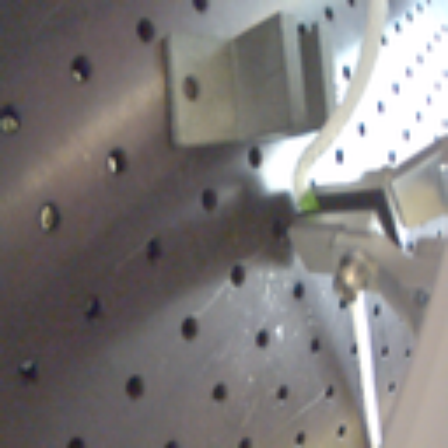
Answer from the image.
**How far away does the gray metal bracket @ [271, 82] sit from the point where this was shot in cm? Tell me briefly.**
Measured from the camera, the gray metal bracket @ [271, 82] is 11.7 cm away.

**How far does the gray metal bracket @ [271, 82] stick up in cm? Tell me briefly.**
As it sits, the gray metal bracket @ [271, 82] is 2.9 cm tall.

